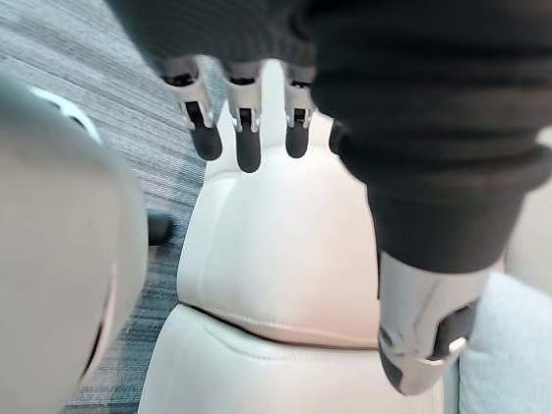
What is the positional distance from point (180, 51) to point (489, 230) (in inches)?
3.18

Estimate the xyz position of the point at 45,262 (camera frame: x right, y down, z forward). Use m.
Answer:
(-0.114, 0.028, 0.158)

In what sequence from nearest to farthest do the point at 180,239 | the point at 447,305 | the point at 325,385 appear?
1. the point at 447,305
2. the point at 325,385
3. the point at 180,239

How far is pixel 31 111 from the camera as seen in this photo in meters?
0.151

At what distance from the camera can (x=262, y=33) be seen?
0.214ft

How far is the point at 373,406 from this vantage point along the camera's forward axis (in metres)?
0.282

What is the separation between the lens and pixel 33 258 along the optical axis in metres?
0.151

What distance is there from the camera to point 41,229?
152mm

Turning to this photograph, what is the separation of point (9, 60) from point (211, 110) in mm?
652

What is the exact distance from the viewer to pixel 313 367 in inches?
10.94

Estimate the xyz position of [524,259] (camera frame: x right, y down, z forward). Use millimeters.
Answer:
(506, 105, 567)

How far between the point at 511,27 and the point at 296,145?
13.8 centimetres

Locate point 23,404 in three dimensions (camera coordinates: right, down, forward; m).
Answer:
(-0.133, 0.105, 0.162)

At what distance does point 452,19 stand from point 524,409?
49.6 cm

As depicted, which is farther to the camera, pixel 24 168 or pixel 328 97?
pixel 24 168

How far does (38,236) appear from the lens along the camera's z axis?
152 mm

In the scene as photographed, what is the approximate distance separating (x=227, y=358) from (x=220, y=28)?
336mm

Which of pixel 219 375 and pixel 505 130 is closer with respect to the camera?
pixel 505 130

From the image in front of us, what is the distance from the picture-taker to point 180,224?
65.6 centimetres

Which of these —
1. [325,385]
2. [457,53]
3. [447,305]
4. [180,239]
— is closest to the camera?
[457,53]

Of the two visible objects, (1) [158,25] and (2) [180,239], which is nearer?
(1) [158,25]

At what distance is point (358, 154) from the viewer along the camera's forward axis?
0.064 m

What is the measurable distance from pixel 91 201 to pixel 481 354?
49.0 centimetres
